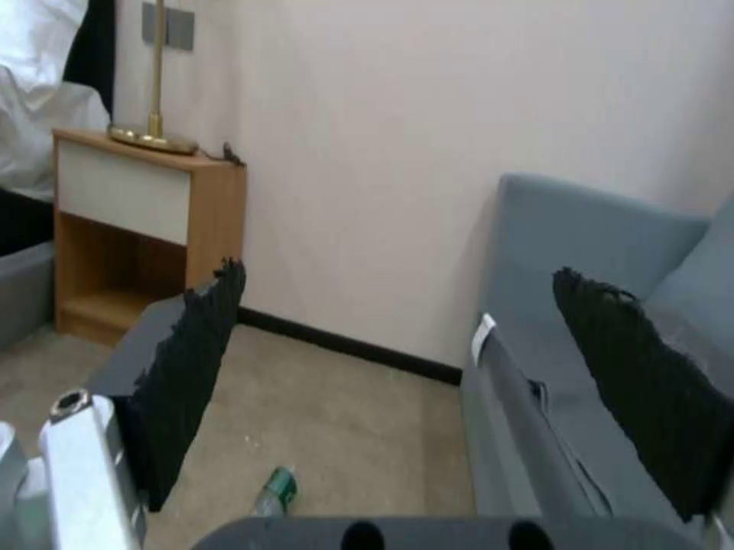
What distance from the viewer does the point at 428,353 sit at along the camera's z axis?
1.30m

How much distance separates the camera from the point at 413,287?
1.27m

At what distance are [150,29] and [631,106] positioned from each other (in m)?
1.54

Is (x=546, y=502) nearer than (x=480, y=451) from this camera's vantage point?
Yes

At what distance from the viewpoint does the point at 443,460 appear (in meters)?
0.97

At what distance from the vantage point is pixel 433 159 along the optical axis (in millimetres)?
1197

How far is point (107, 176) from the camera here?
0.96 metres

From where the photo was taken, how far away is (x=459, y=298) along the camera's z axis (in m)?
1.26

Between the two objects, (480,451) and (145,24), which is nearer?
(480,451)

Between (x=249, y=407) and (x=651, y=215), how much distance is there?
1.14 m

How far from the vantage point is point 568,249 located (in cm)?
102.7

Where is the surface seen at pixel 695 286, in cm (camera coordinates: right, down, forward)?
(74.6, 2.0, 83.6)

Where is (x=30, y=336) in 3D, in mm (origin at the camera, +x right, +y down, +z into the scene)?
(-921, 126, 1002)

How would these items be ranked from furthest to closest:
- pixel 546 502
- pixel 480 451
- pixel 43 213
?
pixel 43 213, pixel 480 451, pixel 546 502

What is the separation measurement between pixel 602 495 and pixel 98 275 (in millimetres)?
1345

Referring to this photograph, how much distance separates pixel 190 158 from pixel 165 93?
0.38 m

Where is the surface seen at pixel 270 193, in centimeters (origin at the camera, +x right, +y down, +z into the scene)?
(-33.7, -21.2, 127.6)

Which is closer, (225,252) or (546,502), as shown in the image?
(546,502)

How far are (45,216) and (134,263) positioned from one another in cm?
30.1

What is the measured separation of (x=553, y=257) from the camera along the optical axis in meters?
1.03

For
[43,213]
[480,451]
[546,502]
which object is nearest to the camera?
[546,502]

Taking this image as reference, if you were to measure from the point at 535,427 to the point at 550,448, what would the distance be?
0.05 metres

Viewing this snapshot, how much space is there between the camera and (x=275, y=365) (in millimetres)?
1164
